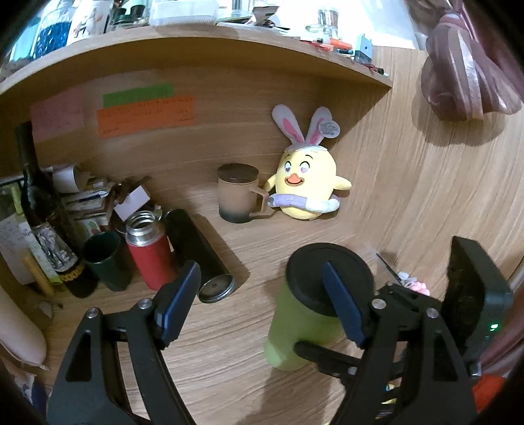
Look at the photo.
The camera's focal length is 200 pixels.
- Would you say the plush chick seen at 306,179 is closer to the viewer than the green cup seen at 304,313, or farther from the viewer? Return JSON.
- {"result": "farther"}
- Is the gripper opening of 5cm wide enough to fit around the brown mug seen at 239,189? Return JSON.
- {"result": false}
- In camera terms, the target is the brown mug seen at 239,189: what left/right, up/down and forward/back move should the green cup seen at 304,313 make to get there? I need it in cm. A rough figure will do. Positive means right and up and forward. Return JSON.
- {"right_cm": -7, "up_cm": 11, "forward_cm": 30}
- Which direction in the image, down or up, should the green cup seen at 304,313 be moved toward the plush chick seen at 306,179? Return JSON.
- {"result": "up"}
